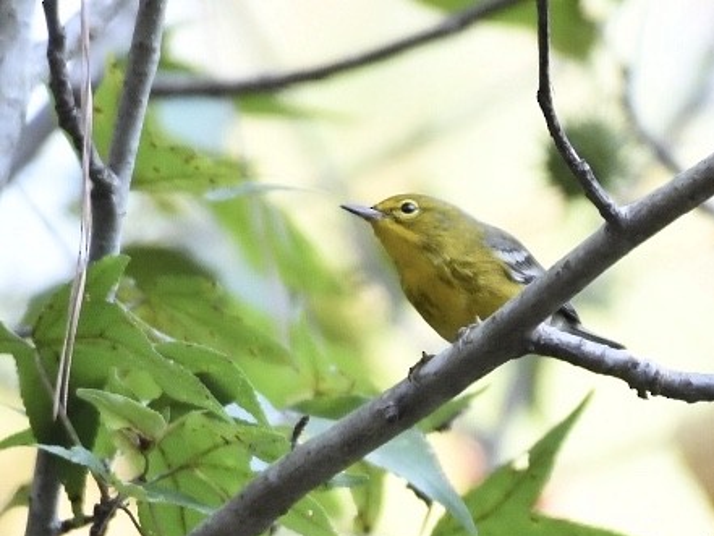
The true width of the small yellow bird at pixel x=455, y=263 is 5 centimeters.
